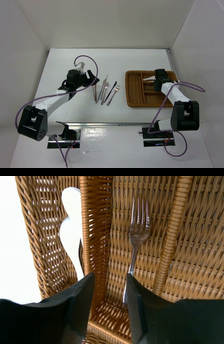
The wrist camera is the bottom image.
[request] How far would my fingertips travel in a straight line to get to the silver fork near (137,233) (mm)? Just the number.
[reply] 65
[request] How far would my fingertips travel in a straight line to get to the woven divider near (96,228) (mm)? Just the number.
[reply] 59
